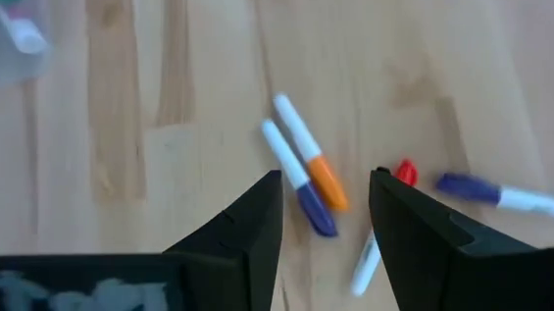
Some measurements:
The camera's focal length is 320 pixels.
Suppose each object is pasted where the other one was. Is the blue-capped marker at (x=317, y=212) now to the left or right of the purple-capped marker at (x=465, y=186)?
right
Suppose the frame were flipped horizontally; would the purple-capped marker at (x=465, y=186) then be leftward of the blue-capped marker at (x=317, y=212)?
yes
